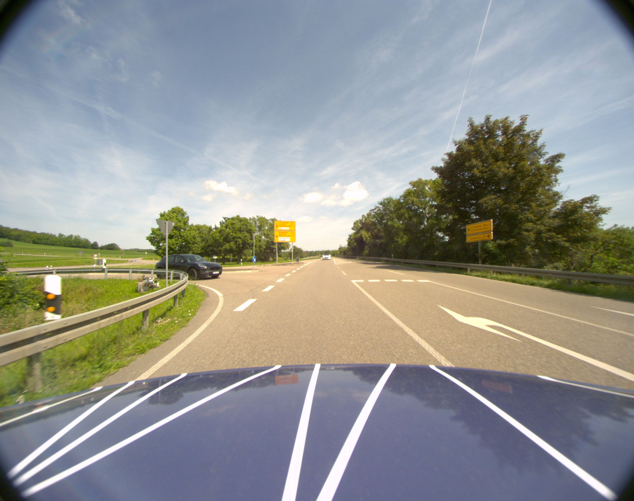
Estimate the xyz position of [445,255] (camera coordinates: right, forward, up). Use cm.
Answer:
(1263, 2215, -26)

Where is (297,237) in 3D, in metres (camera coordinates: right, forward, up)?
(-2.74, 29.46, 1.98)

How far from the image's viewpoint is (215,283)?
501 inches

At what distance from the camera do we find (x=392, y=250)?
3570cm

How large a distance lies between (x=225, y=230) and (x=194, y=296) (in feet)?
132

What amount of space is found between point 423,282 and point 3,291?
16.2m

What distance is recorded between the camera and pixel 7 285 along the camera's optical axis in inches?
288

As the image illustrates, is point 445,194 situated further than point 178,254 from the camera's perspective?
No

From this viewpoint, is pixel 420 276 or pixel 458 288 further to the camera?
pixel 420 276

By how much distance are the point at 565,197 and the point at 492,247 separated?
5022mm

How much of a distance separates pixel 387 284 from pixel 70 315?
11199 millimetres

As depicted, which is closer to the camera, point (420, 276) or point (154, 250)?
point (420, 276)

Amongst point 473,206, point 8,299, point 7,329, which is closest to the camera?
point 7,329

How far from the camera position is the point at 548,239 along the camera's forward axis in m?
15.3

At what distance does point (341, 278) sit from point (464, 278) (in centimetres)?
721

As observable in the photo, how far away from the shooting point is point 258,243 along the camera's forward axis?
1855 inches

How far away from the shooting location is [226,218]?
186 feet

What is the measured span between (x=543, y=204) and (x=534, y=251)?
4426mm

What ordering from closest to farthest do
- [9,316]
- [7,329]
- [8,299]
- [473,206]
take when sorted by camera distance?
[7,329]
[9,316]
[8,299]
[473,206]

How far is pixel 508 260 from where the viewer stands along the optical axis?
569 inches

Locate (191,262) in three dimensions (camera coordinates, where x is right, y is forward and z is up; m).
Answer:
(-8.43, 14.82, -0.62)

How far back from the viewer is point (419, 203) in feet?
82.1

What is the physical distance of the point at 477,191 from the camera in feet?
52.2
